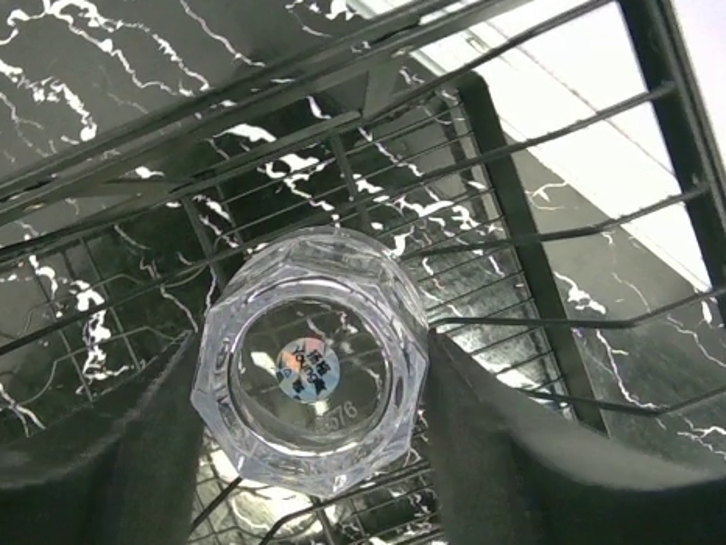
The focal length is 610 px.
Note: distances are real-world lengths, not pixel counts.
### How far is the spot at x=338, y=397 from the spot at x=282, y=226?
approx 23.7 cm

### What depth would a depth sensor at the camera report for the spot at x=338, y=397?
Approximately 16.3 cm.

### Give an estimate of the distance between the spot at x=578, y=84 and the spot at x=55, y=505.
Estimated: 38.7 cm.

